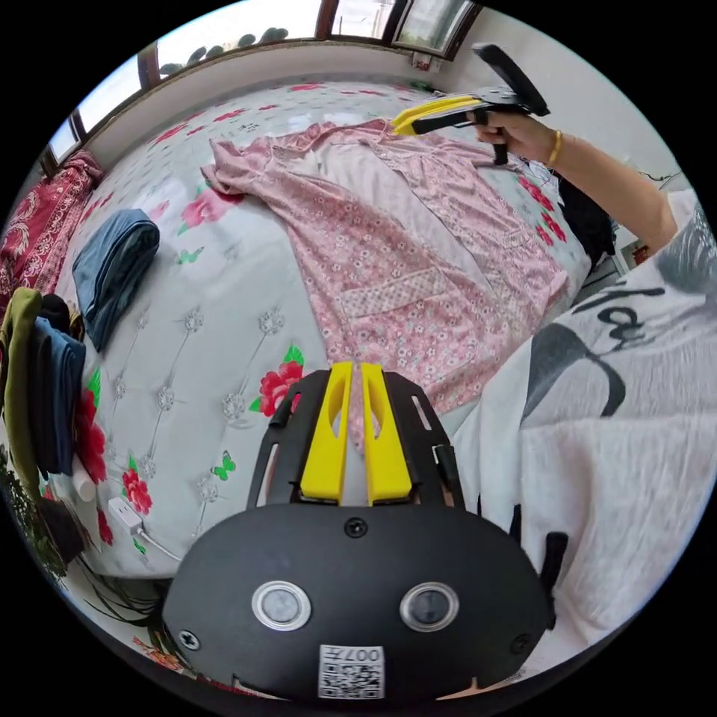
The actual distance between the spot at pixel (338, 327) and the spot at pixel (234, 195) is close to 329mm.
From the viewpoint of this photo, the spot at pixel (258, 425) is 210mm away.
The Euclidean distance from the spot at pixel (396, 345) to the spot at pixel (215, 323) measures 225mm.
Looking through the camera, the spot at pixel (257, 331) is about 227mm away.
Between the spot at pixel (234, 195) and the spot at pixel (215, 323), the nearer to the camera turns out to be the spot at pixel (215, 323).
